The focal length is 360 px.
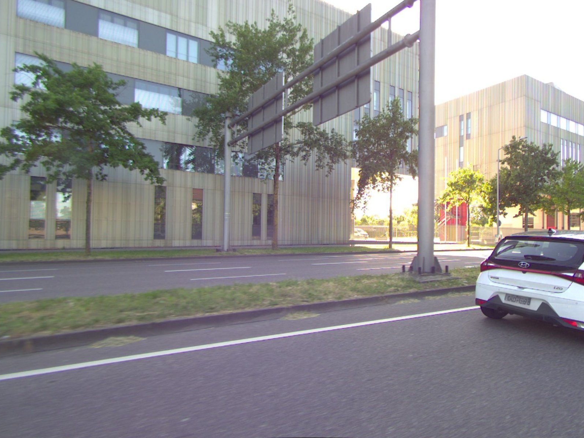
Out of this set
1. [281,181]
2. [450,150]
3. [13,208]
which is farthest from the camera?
[450,150]

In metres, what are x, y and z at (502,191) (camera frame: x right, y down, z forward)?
(22.52, -2.81, 37.16)

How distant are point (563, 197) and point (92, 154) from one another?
49.7m

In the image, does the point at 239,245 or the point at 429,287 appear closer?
the point at 429,287

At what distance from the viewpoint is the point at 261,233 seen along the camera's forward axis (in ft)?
98.0

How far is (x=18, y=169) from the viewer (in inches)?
876

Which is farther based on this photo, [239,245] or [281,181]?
[281,181]

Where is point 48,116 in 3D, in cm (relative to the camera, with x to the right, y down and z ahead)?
(-1100, -445, 1698)

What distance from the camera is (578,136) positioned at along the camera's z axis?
193ft

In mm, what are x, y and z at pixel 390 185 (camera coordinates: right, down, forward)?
(7664, -2458, 27557)

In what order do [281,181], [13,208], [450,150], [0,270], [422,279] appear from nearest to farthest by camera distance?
[422,279], [0,270], [13,208], [281,181], [450,150]

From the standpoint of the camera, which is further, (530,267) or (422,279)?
(422,279)

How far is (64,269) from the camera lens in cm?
1195

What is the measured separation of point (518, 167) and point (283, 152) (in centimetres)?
2522

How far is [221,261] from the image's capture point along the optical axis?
49.7 feet

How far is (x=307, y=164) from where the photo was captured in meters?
32.2

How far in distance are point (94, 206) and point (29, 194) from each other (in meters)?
3.44

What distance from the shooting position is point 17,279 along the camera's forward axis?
9357 mm

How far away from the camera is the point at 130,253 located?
699 inches

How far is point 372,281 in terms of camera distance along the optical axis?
7.59 metres

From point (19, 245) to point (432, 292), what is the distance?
2414 centimetres

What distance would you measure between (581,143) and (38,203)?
76051 mm

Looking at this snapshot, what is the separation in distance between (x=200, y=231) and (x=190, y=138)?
6.64 metres
